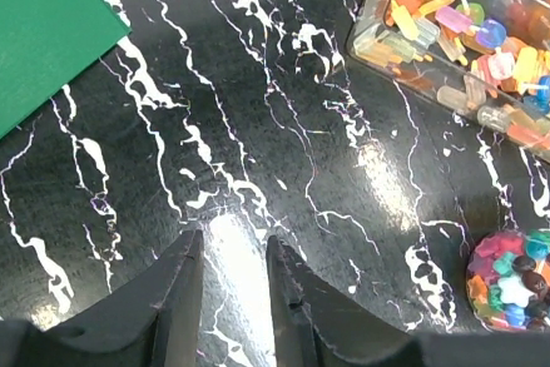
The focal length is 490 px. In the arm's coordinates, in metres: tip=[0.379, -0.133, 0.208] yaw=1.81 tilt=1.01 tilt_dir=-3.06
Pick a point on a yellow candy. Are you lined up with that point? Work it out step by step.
Yellow candy: at (400, 14)
Where the gripper would land if it went straight down: (171, 246)
Gap right in the picture ≈ 0.169 m
Gap up in the picture ≈ 0.179 m
Picture right, in the arm's axes = (cos(yaw), sin(yaw)) = (cos(1.81), sin(1.81)) = (-0.237, 0.972)
Picture up, in the arm's axes = (-sin(yaw), cos(yaw)) = (-0.972, -0.237)
Move = gap right × picture right + gap up × picture up = 0.169 × (-0.237, 0.972) + 0.179 × (-0.972, -0.237) = (-0.214, 0.122) m
Goal = tip + move = (0.379, -0.133) + (-0.214, 0.122) = (0.165, -0.011) m
Length of the move = √((-0.214)² + 0.122²) = 0.246 m
Lined up (within 0.02 m)? 0.246 ≥ 0.02, so no
